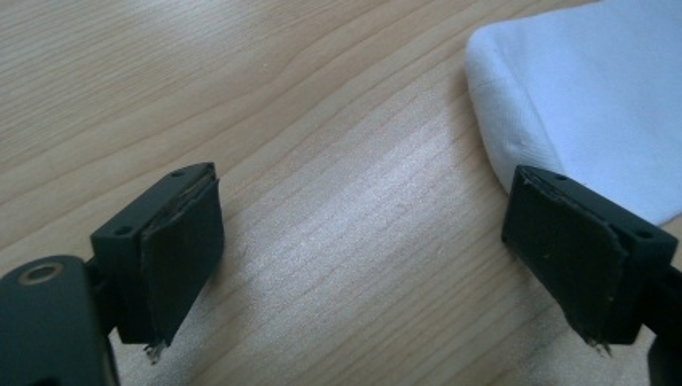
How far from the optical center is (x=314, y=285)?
98mm

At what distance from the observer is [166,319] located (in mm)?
68

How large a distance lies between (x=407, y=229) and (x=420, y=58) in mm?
68

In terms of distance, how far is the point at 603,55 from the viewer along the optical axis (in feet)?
0.436

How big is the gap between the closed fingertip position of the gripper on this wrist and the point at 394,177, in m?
0.010

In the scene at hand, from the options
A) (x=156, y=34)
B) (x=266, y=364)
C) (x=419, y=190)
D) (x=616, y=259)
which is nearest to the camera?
(x=616, y=259)

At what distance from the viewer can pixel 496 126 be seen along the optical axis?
10.1cm

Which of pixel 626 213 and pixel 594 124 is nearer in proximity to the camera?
pixel 626 213

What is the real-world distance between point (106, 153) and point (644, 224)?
0.142 metres

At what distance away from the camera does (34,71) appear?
125 mm

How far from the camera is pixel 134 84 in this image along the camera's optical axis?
123 millimetres

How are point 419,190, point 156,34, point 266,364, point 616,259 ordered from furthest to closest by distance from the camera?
1. point 156,34
2. point 419,190
3. point 266,364
4. point 616,259

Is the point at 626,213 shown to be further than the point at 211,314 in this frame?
No

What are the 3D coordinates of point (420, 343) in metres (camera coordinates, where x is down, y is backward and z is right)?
(0.040, -0.092, 0.021)

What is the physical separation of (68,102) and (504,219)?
0.148 metres

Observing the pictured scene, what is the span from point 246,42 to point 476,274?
115 mm

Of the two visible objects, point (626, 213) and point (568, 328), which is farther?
point (568, 328)

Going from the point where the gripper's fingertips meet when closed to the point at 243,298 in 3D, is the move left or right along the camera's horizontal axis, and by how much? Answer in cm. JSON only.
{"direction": "left", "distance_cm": 3.7}

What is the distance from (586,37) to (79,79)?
191 mm

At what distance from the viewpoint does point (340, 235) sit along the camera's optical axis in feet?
0.339

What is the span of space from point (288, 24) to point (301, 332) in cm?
11.2

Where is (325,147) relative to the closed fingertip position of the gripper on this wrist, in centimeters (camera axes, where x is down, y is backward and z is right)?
(-1.7, -0.3, -1.5)

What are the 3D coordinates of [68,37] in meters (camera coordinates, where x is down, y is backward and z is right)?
(-0.059, -0.132, -0.104)

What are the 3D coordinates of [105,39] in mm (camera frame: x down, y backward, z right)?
(-59, -132, -90)

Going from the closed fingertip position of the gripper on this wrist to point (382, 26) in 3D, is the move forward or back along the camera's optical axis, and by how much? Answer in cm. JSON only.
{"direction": "forward", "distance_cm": 2.6}

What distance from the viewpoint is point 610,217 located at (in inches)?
2.62

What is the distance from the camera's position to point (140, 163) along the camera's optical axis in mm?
111
